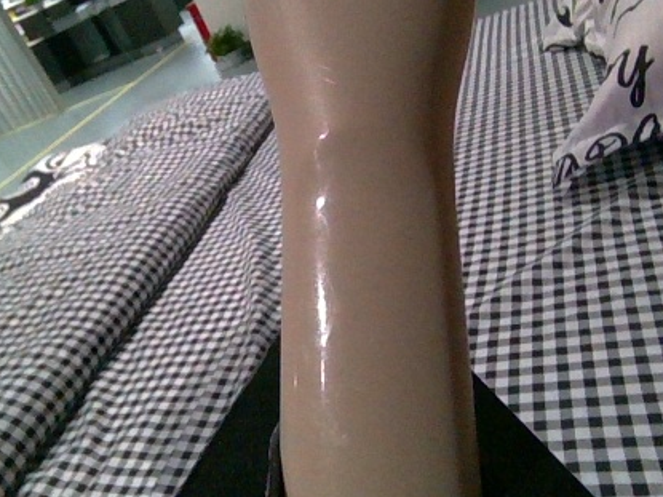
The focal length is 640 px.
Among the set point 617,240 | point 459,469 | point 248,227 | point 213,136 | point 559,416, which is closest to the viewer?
point 459,469

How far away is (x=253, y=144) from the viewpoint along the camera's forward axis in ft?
4.317

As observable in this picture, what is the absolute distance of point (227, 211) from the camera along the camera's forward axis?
3.755 feet

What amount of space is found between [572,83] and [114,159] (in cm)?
97.5

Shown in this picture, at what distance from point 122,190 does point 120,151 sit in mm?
282

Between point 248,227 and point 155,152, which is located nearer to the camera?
point 248,227

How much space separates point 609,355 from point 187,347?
517 millimetres

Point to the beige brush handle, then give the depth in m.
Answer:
(374,139), 0.077 m

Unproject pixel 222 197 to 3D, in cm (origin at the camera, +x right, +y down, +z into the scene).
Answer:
(-20.7, -9.8, 119.8)

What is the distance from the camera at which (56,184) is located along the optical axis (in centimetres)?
169.6

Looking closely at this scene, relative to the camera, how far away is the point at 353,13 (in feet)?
0.266

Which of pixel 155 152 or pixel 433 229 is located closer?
pixel 433 229

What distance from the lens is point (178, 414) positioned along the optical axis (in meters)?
0.733

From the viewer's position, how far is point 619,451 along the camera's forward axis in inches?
19.43

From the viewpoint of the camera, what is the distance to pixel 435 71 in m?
0.082

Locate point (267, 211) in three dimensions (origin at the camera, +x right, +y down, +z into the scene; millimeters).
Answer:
(-109, -63, 1078)

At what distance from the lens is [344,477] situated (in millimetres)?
67

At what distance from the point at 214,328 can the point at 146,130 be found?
81.5 cm
